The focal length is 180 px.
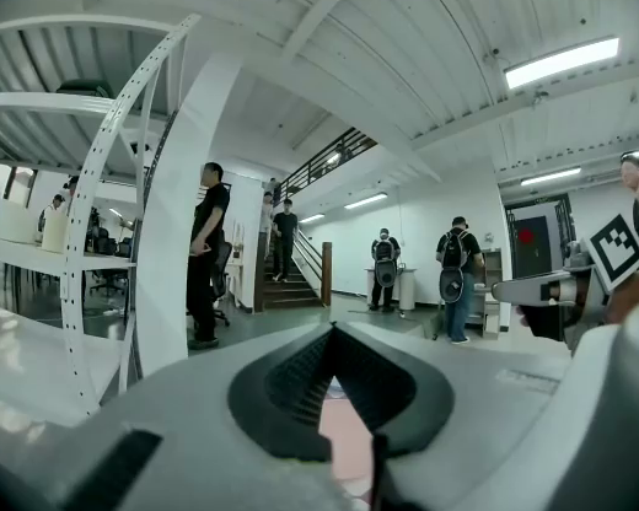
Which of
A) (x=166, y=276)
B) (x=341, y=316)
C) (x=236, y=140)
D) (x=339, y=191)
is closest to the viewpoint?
(x=166, y=276)

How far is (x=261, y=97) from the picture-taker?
13.570 feet

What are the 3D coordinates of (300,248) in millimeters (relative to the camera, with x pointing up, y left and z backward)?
(171, 490, -4756)

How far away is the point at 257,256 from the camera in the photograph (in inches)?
112.21

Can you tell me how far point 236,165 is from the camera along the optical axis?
6195 mm

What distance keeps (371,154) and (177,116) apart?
9.468ft

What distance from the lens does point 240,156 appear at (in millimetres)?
6082

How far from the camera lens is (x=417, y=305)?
3343 mm

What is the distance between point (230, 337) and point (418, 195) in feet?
12.86

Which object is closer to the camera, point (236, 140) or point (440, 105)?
point (440, 105)

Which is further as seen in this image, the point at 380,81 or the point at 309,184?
the point at 309,184

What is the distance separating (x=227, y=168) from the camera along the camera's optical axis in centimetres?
614.0

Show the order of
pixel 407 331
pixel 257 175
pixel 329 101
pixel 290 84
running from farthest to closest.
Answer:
pixel 257 175, pixel 407 331, pixel 329 101, pixel 290 84

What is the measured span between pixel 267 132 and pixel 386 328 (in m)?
6.92

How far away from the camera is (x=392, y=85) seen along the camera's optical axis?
4.335 ft

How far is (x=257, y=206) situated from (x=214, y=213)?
1.74 meters

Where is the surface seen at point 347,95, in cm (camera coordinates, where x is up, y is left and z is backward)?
(158.2, -26.5, -142.3)

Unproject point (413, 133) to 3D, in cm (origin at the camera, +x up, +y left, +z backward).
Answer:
(164.0, -128.1, -201.0)

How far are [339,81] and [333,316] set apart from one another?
3.07 metres

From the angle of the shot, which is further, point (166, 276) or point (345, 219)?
point (345, 219)

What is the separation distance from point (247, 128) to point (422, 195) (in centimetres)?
626.3

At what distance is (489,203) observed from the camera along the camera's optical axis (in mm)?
2270

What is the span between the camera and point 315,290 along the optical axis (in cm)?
397.2
